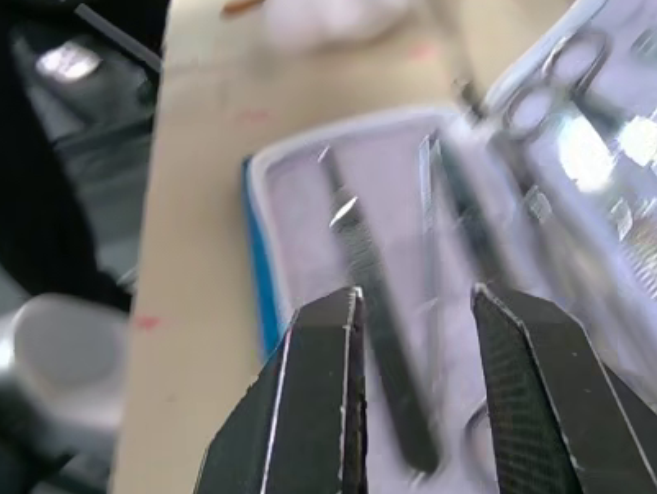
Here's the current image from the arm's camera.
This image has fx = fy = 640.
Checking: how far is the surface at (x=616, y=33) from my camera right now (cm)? 21 centimetres
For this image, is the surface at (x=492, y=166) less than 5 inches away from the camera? no
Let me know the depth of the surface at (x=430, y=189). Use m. 0.22 metres
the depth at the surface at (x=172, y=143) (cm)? 28 centimetres
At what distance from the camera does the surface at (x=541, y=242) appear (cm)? 19 centimetres
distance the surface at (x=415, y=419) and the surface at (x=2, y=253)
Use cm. 86 centimetres
